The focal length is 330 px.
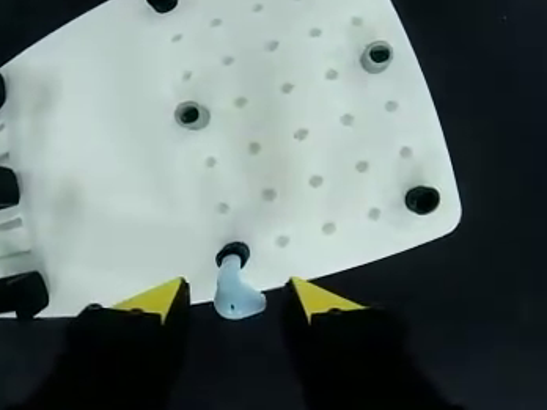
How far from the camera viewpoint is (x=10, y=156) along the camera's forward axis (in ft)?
0.481

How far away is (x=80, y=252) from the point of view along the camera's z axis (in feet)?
0.486

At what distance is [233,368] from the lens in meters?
0.155

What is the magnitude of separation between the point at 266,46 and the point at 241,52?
0.011m

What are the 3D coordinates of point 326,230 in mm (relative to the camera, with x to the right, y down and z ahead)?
(22, 11, 136)

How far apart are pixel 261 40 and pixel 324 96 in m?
0.036

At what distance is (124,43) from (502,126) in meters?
0.187

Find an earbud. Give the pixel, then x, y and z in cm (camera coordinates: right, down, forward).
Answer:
(238, 296), at (-1.1, 3.1, 10.9)

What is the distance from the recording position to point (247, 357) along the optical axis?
0.502ft

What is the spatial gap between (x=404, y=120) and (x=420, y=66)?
1.13 inches

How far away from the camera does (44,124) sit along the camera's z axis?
14.2 cm

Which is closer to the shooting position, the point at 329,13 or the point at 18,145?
the point at 329,13

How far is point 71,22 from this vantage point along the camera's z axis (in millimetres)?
135

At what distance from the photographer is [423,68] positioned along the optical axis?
13.0 centimetres

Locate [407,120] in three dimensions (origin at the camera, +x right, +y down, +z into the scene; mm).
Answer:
(56, -34, 127)

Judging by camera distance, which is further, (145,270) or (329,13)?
(145,270)

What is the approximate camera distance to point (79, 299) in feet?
0.499
